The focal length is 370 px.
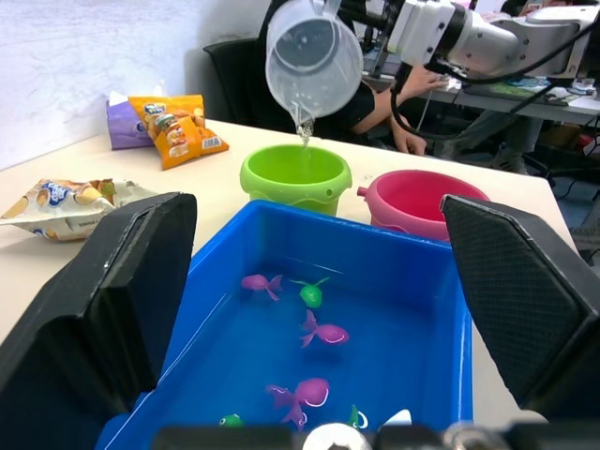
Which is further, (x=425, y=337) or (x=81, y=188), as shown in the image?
(x=81, y=188)

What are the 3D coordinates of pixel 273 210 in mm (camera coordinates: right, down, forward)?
(-22, -11, 334)

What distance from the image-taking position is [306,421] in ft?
0.751

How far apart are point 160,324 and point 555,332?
70mm

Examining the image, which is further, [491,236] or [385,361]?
[385,361]

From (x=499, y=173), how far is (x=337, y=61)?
0.384 metres

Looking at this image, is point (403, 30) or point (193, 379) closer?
point (193, 379)

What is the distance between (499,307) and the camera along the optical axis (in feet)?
0.239

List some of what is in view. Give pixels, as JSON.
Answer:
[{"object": "thin stream", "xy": [304, 127]}]

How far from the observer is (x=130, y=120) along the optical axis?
62.9cm

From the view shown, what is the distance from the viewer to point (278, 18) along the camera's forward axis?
1.194 feet

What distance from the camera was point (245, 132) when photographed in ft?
2.481

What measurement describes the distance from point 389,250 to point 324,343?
92 mm

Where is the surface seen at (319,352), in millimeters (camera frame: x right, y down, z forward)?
(16, 99, 279)

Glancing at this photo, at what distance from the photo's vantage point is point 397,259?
0.308m

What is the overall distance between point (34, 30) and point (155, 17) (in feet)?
0.895

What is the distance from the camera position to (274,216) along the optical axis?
336 mm

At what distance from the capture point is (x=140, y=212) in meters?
0.074
